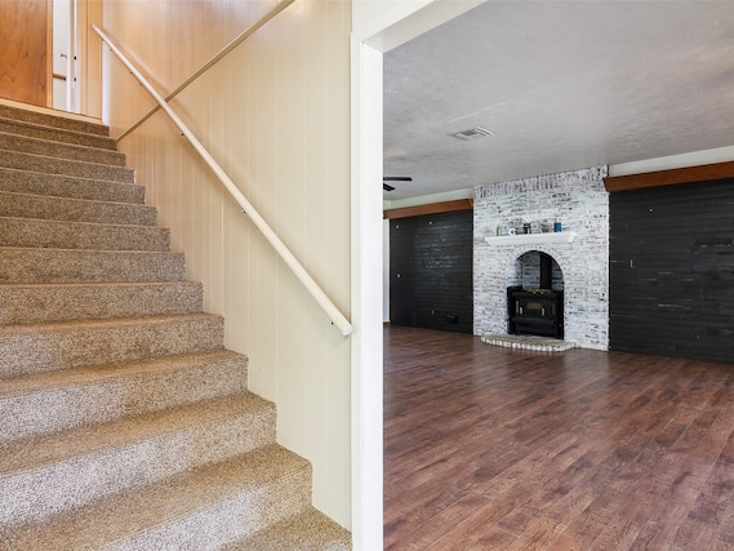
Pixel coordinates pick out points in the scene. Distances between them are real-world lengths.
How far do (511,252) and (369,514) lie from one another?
271 inches

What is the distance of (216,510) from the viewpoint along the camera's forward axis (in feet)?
5.08

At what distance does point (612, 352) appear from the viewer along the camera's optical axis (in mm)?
6403

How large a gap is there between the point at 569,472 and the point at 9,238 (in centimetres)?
352

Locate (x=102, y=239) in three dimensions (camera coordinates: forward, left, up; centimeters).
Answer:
(282, 168, 23)

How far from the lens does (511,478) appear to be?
2.53m

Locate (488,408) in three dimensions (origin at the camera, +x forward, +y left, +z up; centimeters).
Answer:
(384, -110, -120)

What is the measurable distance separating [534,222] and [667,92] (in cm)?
365

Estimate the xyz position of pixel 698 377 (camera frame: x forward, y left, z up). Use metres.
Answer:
(4.91, -3.90, -1.20)

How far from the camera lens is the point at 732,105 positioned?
164 inches

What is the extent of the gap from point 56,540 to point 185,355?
3.39 feet

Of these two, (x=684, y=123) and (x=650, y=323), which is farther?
(x=650, y=323)

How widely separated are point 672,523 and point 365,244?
6.75ft

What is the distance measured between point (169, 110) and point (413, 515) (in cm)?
279

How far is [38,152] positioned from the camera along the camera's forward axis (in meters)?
3.30

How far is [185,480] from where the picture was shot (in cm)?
170

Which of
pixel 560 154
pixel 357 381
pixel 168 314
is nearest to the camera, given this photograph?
pixel 357 381

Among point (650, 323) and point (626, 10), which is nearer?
point (626, 10)

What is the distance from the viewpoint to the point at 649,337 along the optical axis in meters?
6.21

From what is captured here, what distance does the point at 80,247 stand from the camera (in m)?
2.73

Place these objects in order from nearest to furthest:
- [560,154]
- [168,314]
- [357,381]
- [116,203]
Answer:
[357,381], [168,314], [116,203], [560,154]

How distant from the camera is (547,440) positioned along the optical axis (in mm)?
3087
